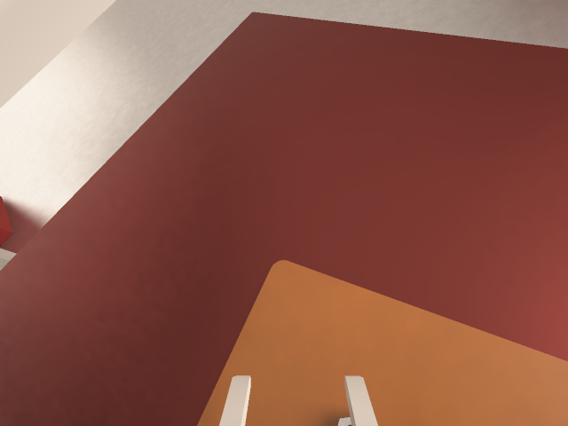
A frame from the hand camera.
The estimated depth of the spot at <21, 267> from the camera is 20.1 in.
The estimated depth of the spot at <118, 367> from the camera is 13.5 in.
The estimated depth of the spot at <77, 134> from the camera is 88.5 in.
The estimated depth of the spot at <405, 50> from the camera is 15.9 in.
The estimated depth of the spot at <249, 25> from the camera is 23.7 in.
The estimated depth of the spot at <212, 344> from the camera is 12.3 in.
